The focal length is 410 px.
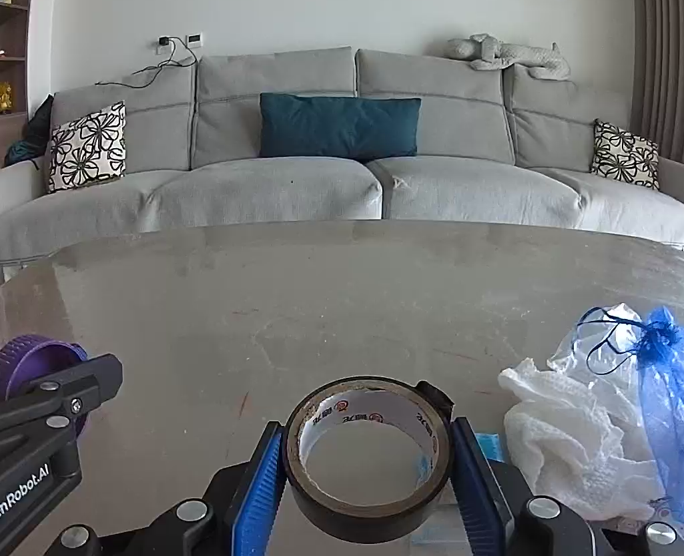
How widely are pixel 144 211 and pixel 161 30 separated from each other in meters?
1.248

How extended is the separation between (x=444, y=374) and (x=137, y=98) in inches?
72.21

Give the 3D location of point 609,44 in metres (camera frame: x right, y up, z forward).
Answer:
(1.553, 1.493, 1.792)

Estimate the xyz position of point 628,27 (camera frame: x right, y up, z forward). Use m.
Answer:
(1.721, 1.675, 1.742)

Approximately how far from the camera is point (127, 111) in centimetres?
153.7

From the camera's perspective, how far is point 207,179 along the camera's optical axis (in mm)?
1220

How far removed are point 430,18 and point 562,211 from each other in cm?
125.6

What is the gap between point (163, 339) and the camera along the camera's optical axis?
1.112 ft

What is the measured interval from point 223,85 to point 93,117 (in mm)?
588

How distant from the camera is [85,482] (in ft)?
0.619

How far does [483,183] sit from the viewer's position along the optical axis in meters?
1.251

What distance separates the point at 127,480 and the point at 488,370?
0.263 meters

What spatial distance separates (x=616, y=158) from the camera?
160.5 centimetres

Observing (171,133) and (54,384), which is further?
(171,133)

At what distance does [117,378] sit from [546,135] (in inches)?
79.94

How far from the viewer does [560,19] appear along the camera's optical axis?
1.748 metres

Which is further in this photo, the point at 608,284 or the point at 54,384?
the point at 608,284

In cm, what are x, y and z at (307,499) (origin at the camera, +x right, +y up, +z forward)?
(-0.9, -5.4, 9.0)

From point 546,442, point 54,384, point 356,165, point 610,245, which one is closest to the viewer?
point 54,384

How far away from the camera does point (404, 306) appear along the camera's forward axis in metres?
0.388

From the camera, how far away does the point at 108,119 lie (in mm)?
1430

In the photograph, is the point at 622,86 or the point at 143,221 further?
the point at 622,86

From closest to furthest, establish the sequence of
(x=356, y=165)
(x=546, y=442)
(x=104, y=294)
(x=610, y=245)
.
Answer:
(x=546, y=442)
(x=104, y=294)
(x=610, y=245)
(x=356, y=165)
